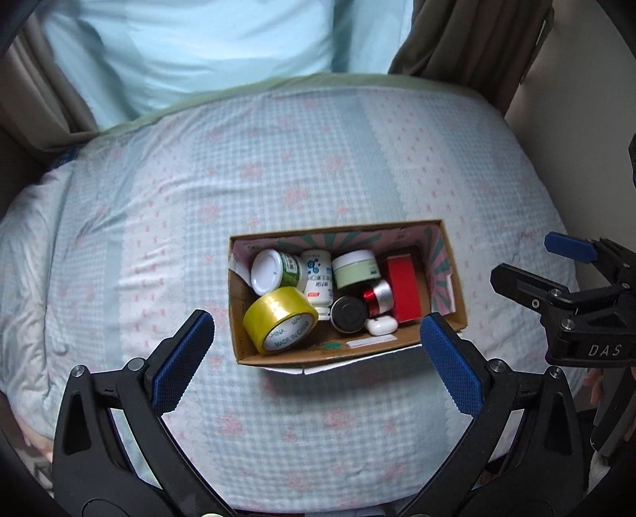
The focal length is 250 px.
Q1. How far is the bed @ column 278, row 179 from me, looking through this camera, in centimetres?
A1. Roughly 48.8 centimetres.

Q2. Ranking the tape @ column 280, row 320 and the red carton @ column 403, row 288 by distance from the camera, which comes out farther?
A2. The red carton.

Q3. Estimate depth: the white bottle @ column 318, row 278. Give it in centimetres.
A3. Roughly 38.0 centimetres.

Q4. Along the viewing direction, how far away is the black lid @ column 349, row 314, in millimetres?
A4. Roughly 363 millimetres.

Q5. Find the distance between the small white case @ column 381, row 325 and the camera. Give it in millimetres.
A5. Roughly 351 millimetres.

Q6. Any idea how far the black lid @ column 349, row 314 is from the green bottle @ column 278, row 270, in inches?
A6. Roughly 4.9 inches.

